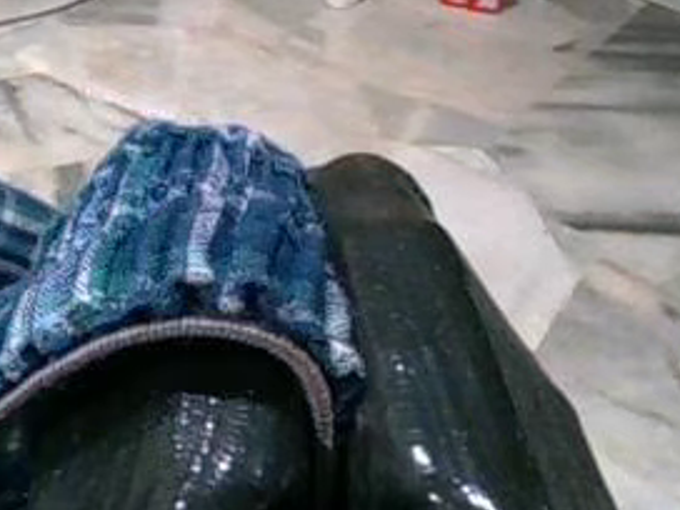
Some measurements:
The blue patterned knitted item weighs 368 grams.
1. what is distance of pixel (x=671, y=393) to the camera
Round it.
1.2 metres
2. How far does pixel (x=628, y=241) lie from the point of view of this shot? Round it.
1.4 metres
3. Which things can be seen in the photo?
A blue patterned knitted item, two shiny dark gripper fingers, a marbled floor and a small red object at the top edge.
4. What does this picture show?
A blue patterned knitted fabric item with a ribbed edge is draped over one of two shiny dark gripper fingers, above a pale marbled floor.
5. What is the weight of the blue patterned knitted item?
368 grams
